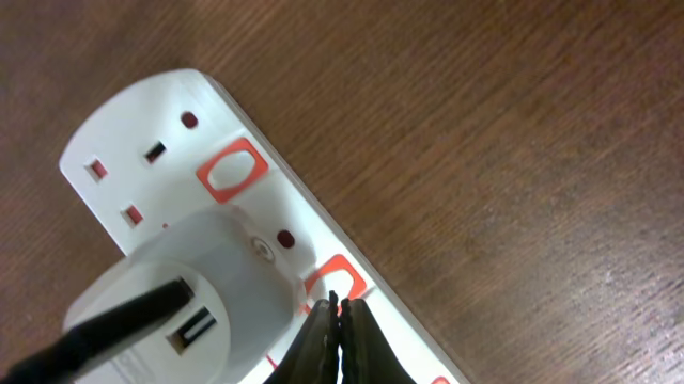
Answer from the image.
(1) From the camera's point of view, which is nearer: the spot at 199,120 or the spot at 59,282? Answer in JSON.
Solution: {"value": "spot at 199,120"}
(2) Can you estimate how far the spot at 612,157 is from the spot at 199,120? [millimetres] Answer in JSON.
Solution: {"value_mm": 153}
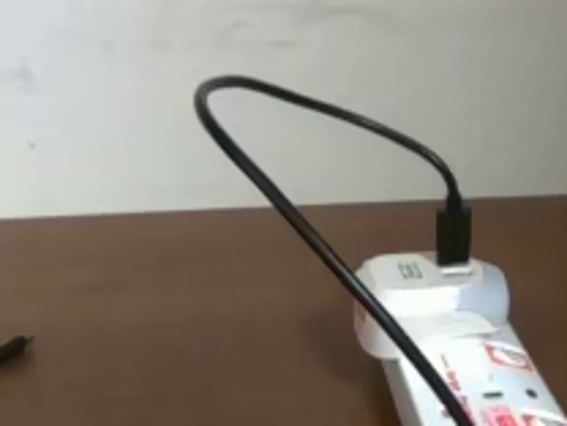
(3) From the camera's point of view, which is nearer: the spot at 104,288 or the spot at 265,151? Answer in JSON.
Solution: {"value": "spot at 104,288"}
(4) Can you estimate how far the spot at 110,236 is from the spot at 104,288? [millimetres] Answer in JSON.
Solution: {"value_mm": 72}
